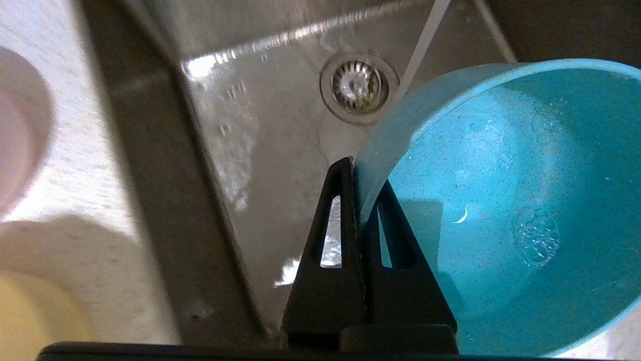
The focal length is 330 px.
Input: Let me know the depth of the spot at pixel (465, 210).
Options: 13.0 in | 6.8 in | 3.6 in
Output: 6.8 in
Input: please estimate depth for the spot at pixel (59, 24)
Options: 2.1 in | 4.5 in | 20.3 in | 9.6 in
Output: 9.6 in
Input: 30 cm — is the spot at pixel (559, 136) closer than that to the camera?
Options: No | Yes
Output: Yes
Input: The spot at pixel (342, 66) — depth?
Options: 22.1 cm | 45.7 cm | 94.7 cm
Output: 45.7 cm
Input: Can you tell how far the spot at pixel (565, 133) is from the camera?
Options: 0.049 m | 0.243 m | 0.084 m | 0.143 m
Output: 0.143 m
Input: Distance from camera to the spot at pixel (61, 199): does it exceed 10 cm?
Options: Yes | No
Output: Yes
